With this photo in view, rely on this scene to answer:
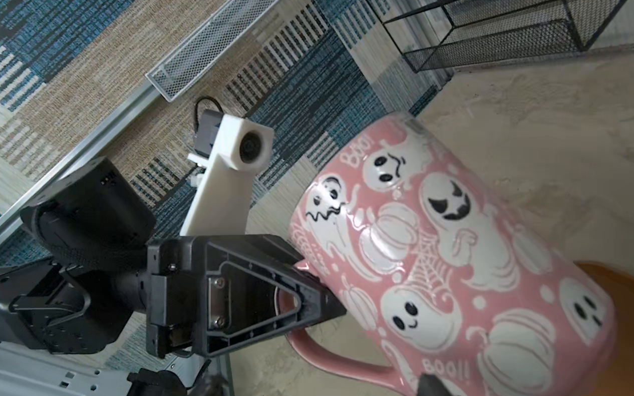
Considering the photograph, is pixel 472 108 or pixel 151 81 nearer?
pixel 151 81

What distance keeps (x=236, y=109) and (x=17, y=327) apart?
491mm

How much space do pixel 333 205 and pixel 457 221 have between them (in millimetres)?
49

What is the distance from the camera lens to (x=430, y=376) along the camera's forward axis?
8.8cm

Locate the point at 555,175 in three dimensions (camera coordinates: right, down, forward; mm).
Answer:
(279, -24, 393)

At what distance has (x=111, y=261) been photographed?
9.70 inches

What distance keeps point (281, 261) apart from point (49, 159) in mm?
601

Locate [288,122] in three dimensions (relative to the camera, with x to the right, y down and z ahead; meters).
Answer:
(-0.061, -0.149, 0.722)

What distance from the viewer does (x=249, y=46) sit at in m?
0.665

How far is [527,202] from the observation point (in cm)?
39.5

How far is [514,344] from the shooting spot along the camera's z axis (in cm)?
11.2

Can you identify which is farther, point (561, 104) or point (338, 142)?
point (338, 142)

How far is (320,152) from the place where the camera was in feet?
2.496

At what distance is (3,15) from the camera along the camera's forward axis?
21.08 inches

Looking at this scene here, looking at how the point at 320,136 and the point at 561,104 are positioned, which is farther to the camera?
the point at 320,136

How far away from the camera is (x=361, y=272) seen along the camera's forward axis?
0.456 feet

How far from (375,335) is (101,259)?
0.676 ft

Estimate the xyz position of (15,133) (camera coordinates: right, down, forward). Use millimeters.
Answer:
(-506, -101, 571)

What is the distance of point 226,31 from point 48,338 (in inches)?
20.16

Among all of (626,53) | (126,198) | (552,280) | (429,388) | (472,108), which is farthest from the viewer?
(472,108)

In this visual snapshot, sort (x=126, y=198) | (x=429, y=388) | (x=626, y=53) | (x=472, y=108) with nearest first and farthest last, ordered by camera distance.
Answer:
(x=429, y=388)
(x=126, y=198)
(x=626, y=53)
(x=472, y=108)

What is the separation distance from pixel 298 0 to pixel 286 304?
64.2 cm

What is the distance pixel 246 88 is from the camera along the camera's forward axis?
68.1cm
